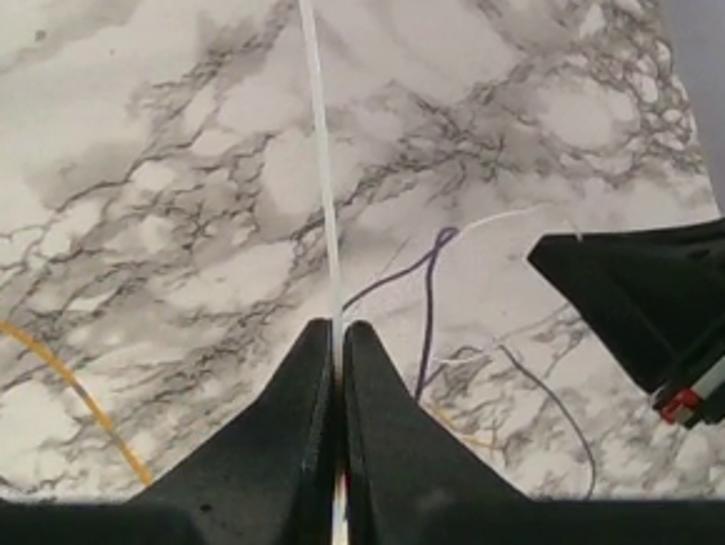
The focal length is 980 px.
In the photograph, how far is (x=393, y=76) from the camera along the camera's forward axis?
55.1 centimetres

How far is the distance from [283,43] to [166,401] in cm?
19.5

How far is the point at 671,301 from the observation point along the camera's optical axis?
404mm

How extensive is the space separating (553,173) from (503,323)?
0.381ft

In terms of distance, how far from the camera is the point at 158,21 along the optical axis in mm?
454

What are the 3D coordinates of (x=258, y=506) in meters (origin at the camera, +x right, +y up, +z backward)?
(-0.008, -0.019, -0.080)

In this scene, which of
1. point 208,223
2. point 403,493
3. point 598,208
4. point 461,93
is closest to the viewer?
point 403,493

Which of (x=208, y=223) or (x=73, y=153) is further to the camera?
(x=208, y=223)

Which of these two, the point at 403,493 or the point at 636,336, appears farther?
the point at 636,336

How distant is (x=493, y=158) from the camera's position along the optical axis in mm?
596

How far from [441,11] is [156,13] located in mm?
199

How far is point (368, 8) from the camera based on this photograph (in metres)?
0.546

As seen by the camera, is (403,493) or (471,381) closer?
(403,493)

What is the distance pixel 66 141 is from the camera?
0.414 m

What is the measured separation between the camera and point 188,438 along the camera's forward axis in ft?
1.413

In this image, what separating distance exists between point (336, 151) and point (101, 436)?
194mm

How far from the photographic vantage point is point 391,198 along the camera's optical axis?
534 millimetres

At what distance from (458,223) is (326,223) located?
10.9 cm

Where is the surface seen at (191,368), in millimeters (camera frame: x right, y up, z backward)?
(-76, -42, -437)

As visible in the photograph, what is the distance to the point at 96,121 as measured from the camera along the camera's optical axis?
42.5 centimetres

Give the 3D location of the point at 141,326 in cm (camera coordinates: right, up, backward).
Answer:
(-9.6, -2.3, -42.4)

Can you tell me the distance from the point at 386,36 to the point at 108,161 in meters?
0.197

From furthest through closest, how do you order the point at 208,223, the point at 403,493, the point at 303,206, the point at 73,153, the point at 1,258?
1. the point at 303,206
2. the point at 208,223
3. the point at 73,153
4. the point at 1,258
5. the point at 403,493
